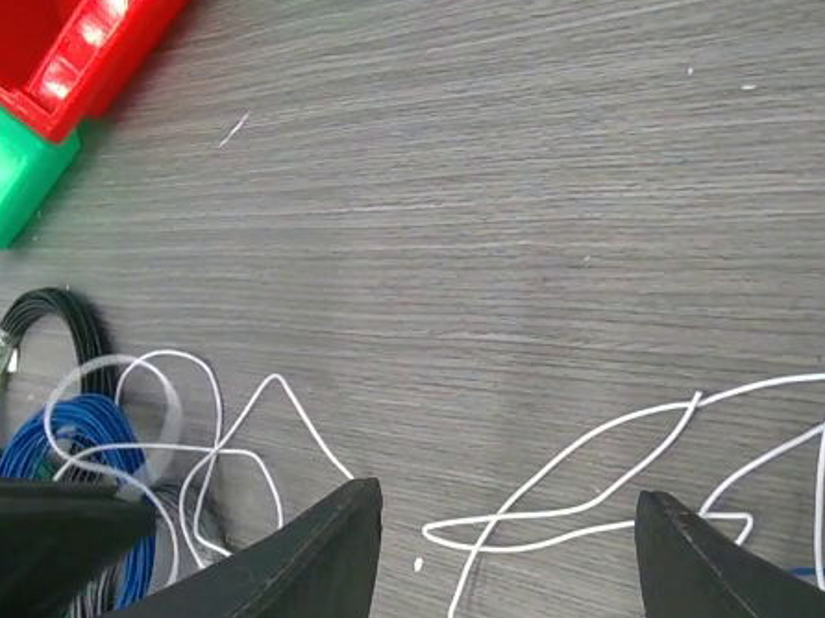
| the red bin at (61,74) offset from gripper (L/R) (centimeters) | 23.8 left |
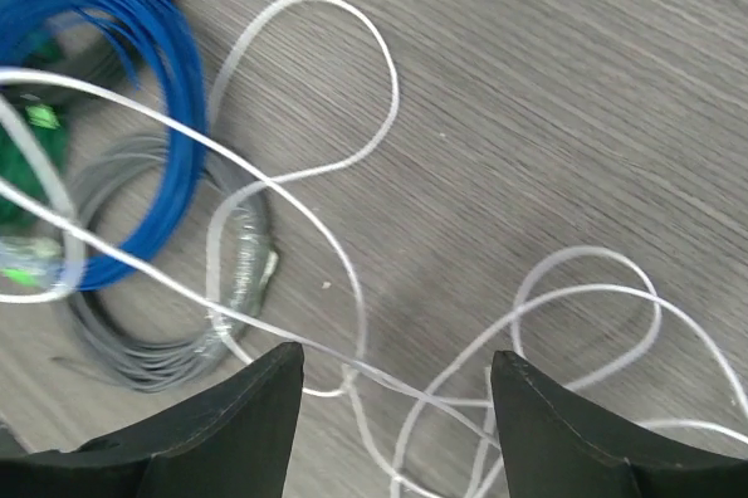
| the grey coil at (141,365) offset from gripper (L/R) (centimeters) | 11.9 left |
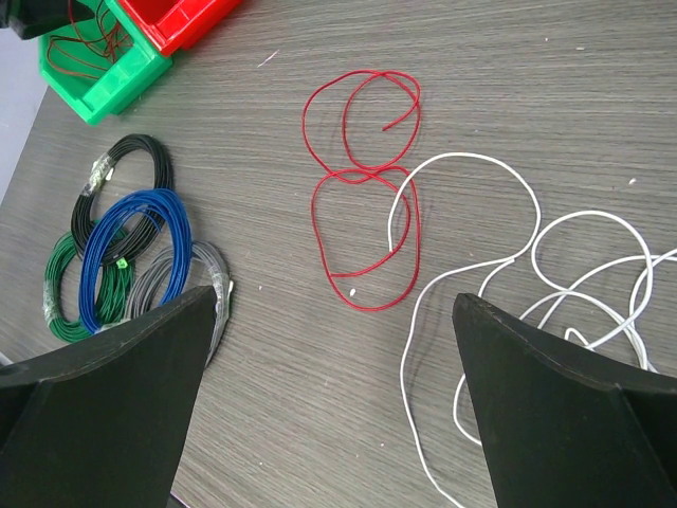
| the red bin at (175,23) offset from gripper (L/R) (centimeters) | 15.9 left |
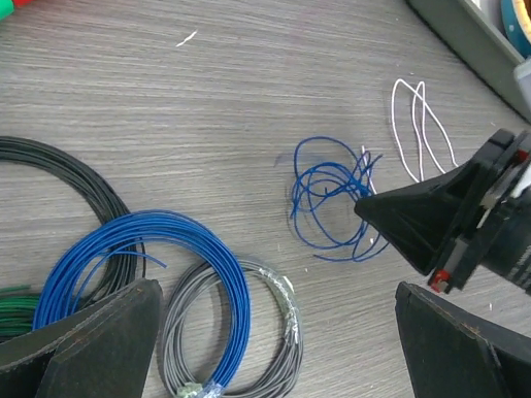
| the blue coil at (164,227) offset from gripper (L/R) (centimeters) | 7.9 left |
